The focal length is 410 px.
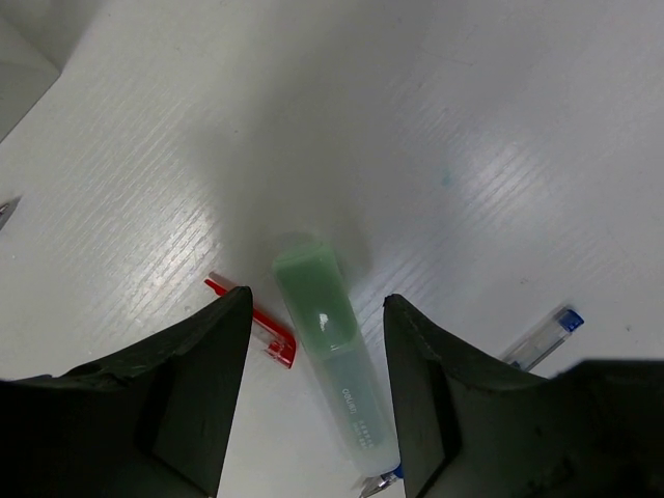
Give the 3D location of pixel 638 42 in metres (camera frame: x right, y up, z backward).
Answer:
(0.113, 0.078, -0.149)

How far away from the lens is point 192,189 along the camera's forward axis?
0.498 ft

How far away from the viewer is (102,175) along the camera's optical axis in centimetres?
14.7

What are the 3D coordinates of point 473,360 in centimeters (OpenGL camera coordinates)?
(2.9, -2.2, -8.2)

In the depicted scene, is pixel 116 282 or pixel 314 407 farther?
pixel 314 407

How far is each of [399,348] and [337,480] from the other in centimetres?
13.2

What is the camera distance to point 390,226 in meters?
0.164

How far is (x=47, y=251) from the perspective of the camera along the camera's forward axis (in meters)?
0.154

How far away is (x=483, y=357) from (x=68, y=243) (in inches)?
5.95

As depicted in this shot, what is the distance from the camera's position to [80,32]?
0.435 ft

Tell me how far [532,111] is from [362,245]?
8.3 cm

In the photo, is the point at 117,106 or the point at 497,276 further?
the point at 497,276

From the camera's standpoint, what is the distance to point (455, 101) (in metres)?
0.150

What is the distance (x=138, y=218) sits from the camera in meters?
0.153

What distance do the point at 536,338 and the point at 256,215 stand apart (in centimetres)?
13.8

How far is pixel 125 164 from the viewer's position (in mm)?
147
